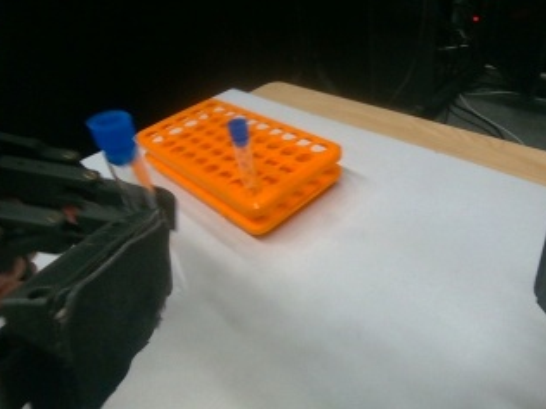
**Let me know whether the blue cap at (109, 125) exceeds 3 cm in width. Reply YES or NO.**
NO

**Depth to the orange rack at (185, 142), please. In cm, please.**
43.1 cm

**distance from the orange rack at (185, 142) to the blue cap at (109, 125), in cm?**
29.0 cm

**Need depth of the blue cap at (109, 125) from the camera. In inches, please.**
5.9 in

